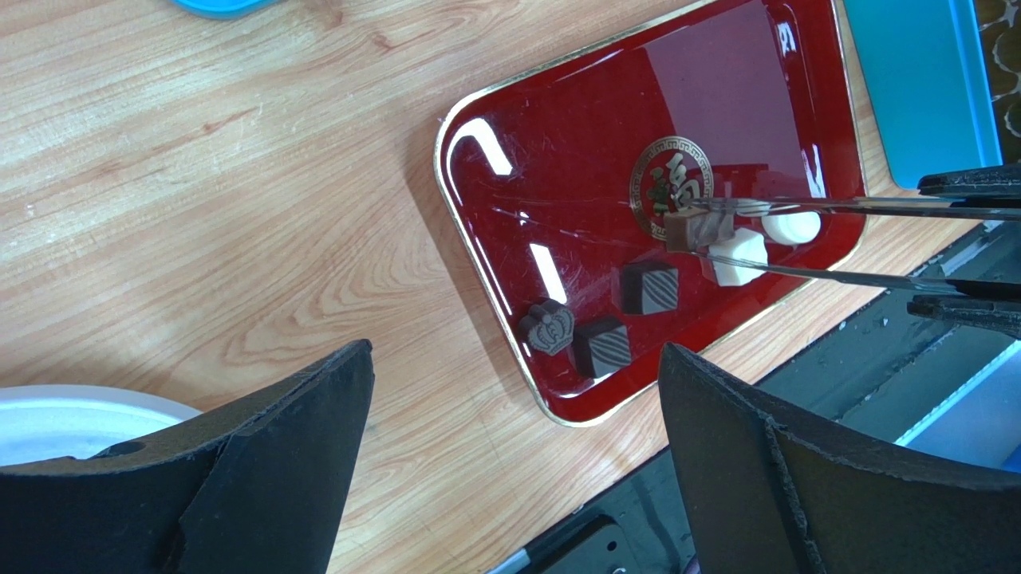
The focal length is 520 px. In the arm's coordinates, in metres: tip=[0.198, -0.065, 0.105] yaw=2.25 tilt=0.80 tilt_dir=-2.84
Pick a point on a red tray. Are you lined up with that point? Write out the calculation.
Red tray: pixel (719, 96)
Going straight down, the gripper lands at: (439, 302)
Gap right in the image ≈ 0.154 m
Gap up in the image ≈ 0.106 m
Image right, in the arm's axes = (cos(yaw), sin(yaw)) = (cos(2.25), sin(2.25)) = (-0.628, 0.778)
Image up, in the arm's axes = (-sin(yaw), cos(yaw)) = (-0.778, -0.628)
Move = gap right × image right + gap up × image up = 0.154 × (-0.628, 0.778) + 0.106 × (-0.778, -0.628) = (-0.179, 0.053) m
Goal = tip + move = (0.198, -0.065) + (-0.179, 0.053) = (0.019, -0.012) m
Length of the move = √((-0.179)² + 0.053²) = 0.187 m
Lined up (within 0.02 m)? 0.187 ≥ 0.02, so no
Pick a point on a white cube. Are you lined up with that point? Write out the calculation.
White cube: pixel (741, 251)
Going straight down, the gripper lands at: (439, 302)
Gap right in the image ≈ 0.165 m
Gap up in the image ≈ 0.023 m
Image right, in the arm's axes = (cos(yaw), sin(yaw)) = (cos(2.25), sin(2.25)) = (-0.628, 0.778)
Image up, in the arm's axes = (-sin(yaw), cos(yaw)) = (-0.778, -0.628)
Move = gap right × image right + gap up × image up = 0.165 × (-0.628, 0.778) + 0.023 × (-0.778, -0.628) = (-0.122, 0.114) m
Goal = tip + move = (0.198, -0.065) + (-0.122, 0.114) = (0.076, 0.049) m
Length of the move = √((-0.122)² + 0.114²) = 0.167 m
Lined up (within 0.02 m)? 0.167 ≥ 0.02, so no
